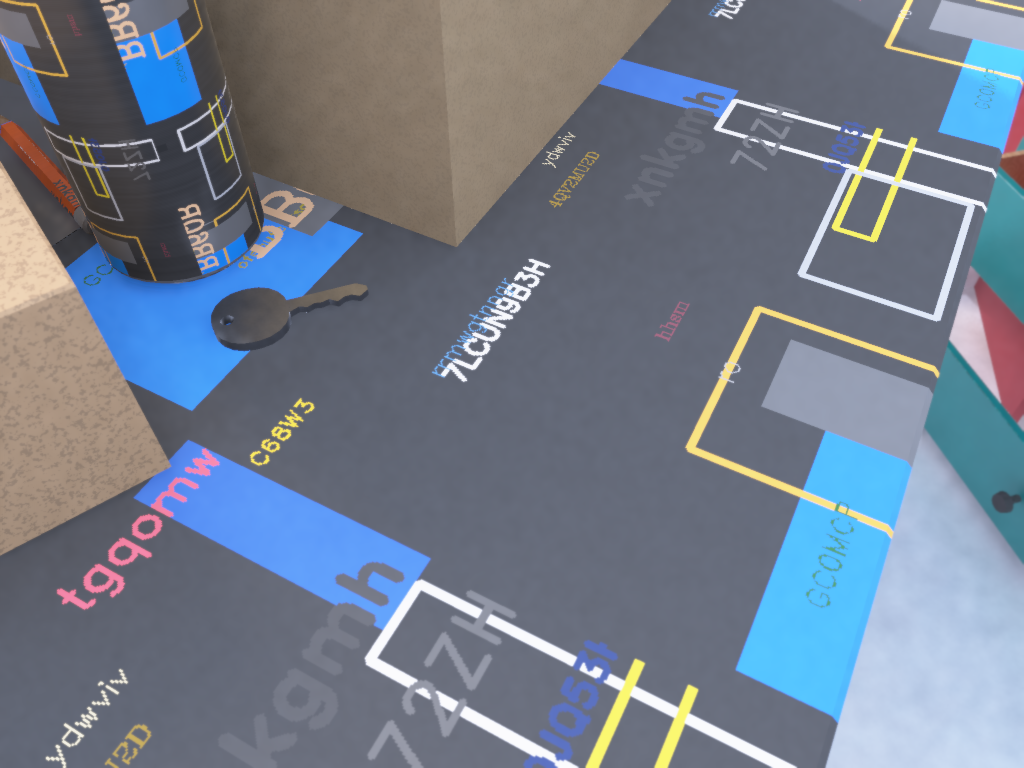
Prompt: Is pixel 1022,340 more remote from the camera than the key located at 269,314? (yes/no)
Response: yes

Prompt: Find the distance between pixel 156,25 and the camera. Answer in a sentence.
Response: The camera's distance to pixel 156,25 comes out to 0.222 m.

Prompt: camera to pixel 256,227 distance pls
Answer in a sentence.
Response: The distance from the camera to pixel 256,227 is 0.288 m.

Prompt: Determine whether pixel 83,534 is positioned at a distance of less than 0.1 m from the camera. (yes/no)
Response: no

